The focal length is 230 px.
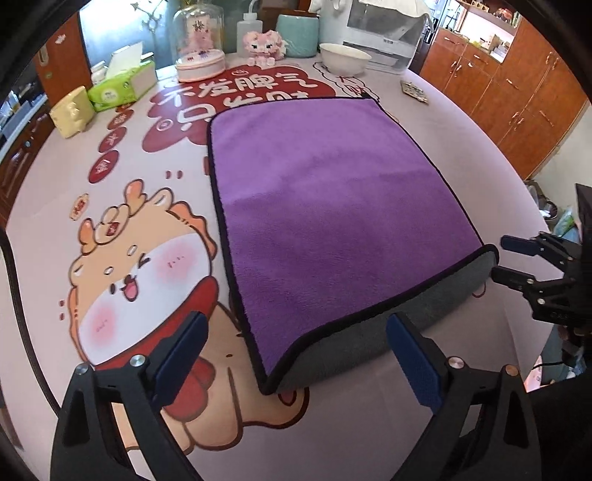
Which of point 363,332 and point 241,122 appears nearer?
point 363,332

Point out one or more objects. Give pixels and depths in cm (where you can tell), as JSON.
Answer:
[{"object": "green tissue pack", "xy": [122, 86]}, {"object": "cartoon dragon", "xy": [136, 259], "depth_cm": 17.0}, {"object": "pink plush toy", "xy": [265, 46]}, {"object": "squeeze bottle", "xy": [248, 27]}, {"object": "white bowl", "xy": [343, 57], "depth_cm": 32.4}, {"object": "teal canister", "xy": [298, 35]}]

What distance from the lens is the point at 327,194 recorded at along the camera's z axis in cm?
21.5

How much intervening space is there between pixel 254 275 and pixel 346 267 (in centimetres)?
7.5

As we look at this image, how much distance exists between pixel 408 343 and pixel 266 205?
16.1 centimetres

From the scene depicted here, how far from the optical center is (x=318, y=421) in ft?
0.44

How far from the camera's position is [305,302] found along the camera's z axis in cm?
16.9

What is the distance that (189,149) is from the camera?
233 millimetres

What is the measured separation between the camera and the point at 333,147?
9.80 inches

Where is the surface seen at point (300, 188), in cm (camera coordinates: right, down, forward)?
(0.6, -6.0, 21.4)

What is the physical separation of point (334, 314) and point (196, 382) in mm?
118

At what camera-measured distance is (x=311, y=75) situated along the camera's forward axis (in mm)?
365

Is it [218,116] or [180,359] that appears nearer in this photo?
[180,359]

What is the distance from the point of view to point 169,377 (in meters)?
0.07

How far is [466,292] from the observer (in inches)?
7.12

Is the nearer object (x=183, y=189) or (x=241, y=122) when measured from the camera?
(x=183, y=189)

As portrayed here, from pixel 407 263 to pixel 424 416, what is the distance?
147 mm

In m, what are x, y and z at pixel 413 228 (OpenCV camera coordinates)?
(0.124, -0.024, 0.213)
